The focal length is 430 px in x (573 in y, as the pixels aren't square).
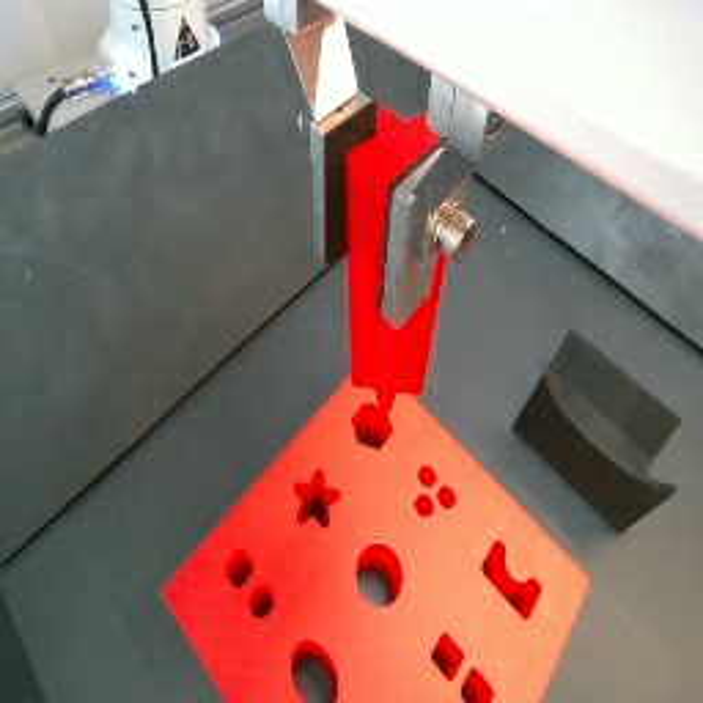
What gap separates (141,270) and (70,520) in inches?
7.00

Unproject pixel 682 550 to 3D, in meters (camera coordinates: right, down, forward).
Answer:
(0.314, 0.136, 0.395)

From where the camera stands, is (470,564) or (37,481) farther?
(37,481)

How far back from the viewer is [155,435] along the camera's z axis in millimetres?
416

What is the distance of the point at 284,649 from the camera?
11.68 inches

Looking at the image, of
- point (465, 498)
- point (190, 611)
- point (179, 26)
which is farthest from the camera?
point (179, 26)

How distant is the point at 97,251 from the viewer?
1.229 ft

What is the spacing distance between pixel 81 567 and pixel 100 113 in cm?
29.4

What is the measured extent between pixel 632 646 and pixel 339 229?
0.384m

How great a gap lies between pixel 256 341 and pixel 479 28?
0.418 meters

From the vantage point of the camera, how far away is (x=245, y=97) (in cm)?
44.6

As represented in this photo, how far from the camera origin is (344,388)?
1.293 ft

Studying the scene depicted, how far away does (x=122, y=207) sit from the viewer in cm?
38.5

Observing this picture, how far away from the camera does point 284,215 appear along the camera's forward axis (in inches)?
18.88

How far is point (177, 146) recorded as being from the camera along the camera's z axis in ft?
1.344

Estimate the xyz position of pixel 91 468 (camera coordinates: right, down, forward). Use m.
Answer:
(-0.226, 0.077, 0.384)

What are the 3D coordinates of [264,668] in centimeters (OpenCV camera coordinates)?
(-5.3, 16.1, 29.1)

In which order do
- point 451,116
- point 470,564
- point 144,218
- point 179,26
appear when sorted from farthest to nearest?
point 179,26 → point 144,218 → point 470,564 → point 451,116

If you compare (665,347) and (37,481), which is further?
(665,347)

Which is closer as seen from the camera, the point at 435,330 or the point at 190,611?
the point at 190,611

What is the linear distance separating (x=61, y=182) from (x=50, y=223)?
2.8 centimetres

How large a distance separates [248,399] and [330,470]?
0.410 ft

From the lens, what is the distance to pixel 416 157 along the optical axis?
13.8 cm
